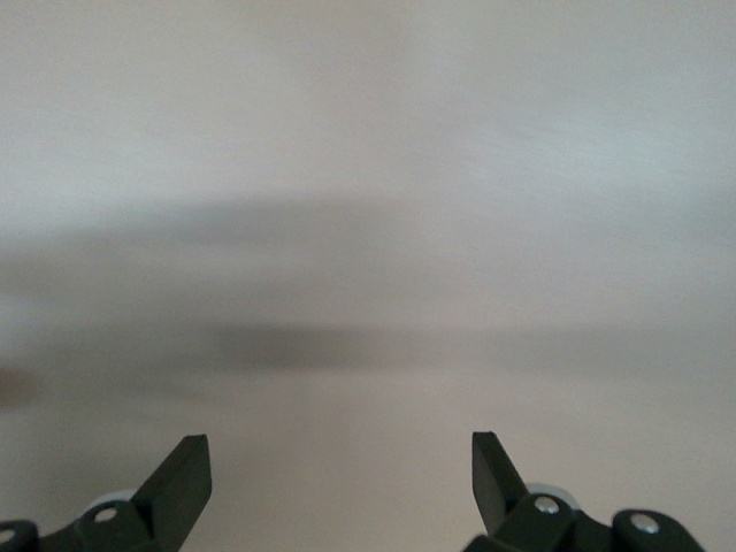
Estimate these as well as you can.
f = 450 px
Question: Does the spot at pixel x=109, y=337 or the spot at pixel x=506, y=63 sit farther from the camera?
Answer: The spot at pixel x=109, y=337

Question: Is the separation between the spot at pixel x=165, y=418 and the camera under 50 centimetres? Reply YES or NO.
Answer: YES

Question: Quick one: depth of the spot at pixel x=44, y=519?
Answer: 35.9 centimetres

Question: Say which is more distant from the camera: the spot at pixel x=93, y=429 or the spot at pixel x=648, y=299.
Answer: The spot at pixel x=93, y=429

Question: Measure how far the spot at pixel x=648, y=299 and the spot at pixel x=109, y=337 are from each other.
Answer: 37.6 centimetres

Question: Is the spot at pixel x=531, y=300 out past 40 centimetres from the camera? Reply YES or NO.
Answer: NO

